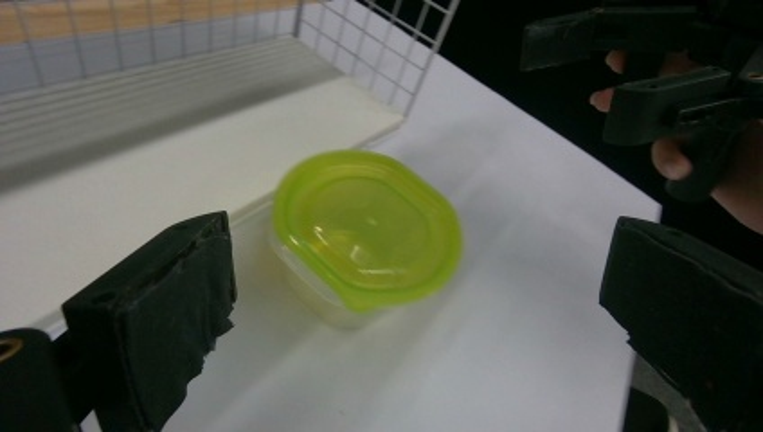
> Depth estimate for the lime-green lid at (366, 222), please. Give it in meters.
0.215 m.
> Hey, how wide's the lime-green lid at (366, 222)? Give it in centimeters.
10.1 cm.
